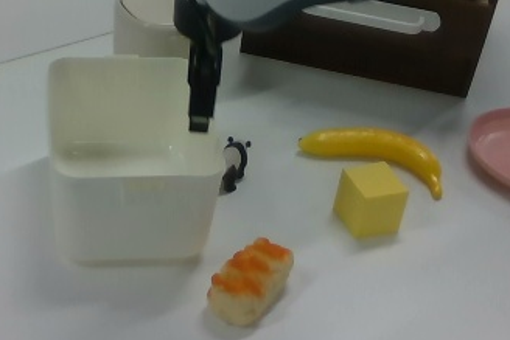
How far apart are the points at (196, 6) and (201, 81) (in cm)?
7.5
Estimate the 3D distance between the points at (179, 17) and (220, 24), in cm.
4.4
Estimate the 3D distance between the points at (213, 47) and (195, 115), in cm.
7.3
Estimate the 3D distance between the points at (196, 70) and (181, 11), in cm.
6.1
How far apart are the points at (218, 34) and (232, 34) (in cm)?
1.7
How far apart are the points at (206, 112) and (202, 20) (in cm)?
9.8
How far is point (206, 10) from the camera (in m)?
0.928
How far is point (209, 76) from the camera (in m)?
0.944
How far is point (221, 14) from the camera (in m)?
0.784
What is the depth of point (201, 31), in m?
0.945
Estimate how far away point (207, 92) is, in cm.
95.4
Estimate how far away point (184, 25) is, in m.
0.953
